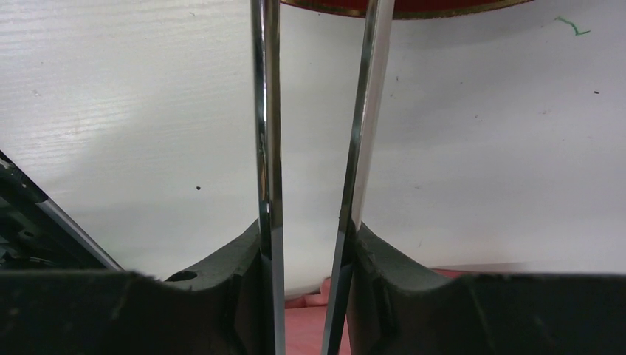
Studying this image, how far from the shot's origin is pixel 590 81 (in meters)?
0.148

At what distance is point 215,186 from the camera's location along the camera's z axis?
20.8 cm

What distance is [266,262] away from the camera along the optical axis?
10.6cm

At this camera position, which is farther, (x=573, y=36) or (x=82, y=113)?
(x=82, y=113)

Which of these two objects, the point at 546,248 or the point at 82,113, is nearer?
the point at 82,113

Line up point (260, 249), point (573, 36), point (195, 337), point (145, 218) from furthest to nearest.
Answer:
point (145, 218) > point (573, 36) > point (260, 249) > point (195, 337)

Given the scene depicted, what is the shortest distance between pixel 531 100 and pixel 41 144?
0.272m

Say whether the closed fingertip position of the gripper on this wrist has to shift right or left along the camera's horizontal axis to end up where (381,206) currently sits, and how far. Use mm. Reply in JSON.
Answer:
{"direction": "right", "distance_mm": 48}

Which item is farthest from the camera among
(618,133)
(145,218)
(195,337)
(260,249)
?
(145,218)

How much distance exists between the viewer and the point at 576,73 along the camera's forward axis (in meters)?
0.145

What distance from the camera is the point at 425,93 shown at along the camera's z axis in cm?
15.6

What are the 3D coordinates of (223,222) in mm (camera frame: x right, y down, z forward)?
(-65, 33, 235)

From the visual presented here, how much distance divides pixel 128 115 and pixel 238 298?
14.5cm

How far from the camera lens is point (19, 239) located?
247 millimetres

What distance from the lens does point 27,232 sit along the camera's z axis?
0.794 ft

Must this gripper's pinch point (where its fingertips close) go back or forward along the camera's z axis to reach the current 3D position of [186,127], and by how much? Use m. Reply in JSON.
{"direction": "forward", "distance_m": 0.026}

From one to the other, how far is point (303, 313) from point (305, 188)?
0.134m

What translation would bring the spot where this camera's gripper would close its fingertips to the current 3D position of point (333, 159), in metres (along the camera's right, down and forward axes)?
(0.014, -0.028, 0.038)

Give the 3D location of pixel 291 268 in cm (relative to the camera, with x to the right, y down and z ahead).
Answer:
(-1.7, 7.6, 27.3)

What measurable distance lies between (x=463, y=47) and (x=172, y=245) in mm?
242

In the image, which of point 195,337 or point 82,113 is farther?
point 82,113

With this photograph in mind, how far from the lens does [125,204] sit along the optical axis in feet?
0.735

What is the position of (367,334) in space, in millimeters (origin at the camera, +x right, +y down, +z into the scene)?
(14, 38, 77)

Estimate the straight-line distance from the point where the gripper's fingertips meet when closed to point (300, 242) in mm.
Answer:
103

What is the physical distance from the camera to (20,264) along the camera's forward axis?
24.9 cm

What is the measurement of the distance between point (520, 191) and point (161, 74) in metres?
0.218

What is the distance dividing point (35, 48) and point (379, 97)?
0.536 feet
